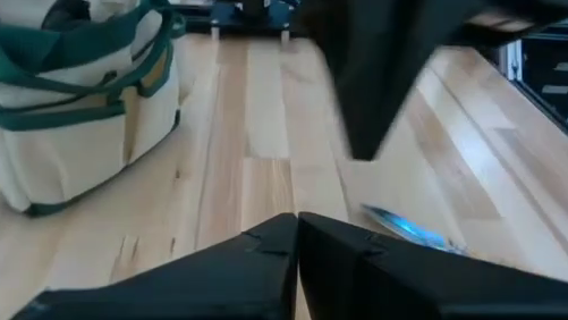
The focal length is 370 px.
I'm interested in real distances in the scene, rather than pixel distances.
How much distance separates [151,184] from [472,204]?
0.279 m

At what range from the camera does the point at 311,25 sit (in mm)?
165

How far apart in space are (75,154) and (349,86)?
0.636 ft

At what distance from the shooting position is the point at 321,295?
0.245 feet

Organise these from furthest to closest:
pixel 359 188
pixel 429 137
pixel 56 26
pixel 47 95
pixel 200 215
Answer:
1. pixel 429 137
2. pixel 359 188
3. pixel 200 215
4. pixel 56 26
5. pixel 47 95

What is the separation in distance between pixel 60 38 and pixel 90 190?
0.140 meters

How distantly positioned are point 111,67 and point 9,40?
2.44 inches

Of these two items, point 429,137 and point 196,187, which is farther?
point 429,137

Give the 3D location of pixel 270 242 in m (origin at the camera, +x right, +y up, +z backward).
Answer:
(-0.003, -0.016, -0.073)

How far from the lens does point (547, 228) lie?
314mm

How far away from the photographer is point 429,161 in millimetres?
369

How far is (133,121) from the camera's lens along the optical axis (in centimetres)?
26.7

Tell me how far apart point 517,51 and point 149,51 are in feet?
1.666

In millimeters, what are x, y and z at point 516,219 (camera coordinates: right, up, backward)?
(196, -51, -319)

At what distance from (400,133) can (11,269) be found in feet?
1.201

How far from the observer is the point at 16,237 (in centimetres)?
25.6

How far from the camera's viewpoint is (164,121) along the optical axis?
1.035 ft

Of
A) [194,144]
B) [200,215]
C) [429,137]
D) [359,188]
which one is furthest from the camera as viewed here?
[429,137]

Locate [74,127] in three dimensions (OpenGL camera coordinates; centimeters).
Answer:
(-13.3, 2.0, -22.5)

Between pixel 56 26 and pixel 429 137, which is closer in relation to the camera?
pixel 56 26

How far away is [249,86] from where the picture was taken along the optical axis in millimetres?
451

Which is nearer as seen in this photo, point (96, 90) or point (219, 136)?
point (96, 90)

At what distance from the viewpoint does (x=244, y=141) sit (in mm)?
368
